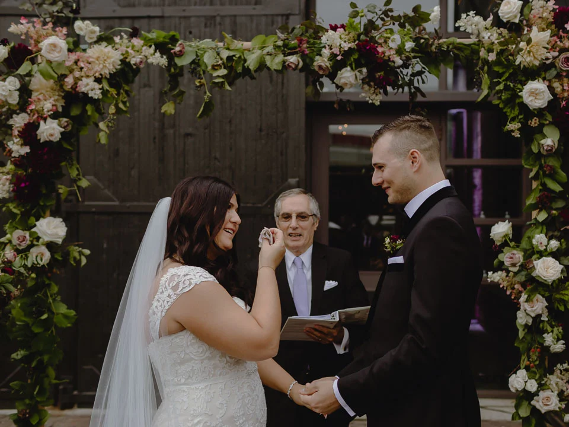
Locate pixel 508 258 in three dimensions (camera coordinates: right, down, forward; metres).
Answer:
(1.34, 0.27, 3.27)

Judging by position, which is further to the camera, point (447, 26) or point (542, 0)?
point (447, 26)

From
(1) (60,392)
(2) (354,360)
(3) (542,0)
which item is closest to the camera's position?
(2) (354,360)

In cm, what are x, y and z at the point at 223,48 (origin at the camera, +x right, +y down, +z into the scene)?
(-38, -101, 338)

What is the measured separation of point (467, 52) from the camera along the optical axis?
3337 millimetres

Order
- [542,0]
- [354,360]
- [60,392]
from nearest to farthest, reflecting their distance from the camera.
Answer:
[354,360], [542,0], [60,392]

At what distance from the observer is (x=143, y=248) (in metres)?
2.42

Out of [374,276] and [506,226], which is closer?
[506,226]

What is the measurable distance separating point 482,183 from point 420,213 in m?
3.39

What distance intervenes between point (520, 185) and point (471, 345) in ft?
5.27

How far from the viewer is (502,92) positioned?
329 cm

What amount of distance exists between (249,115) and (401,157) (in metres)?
2.98

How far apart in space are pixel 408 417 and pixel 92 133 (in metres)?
4.08

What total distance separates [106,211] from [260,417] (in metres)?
3.19

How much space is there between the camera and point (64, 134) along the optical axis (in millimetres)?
3479

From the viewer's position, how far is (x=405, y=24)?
3.32 meters

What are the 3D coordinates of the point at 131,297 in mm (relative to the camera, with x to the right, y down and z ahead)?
(-674, 369, 2431)

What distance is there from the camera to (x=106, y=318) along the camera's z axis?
5064 mm

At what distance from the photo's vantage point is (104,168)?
5.09 metres

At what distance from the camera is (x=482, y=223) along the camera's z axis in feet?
17.1

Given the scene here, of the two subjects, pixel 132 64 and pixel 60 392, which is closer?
pixel 132 64

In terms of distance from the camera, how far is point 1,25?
510 centimetres

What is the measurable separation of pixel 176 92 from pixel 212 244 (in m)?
1.41
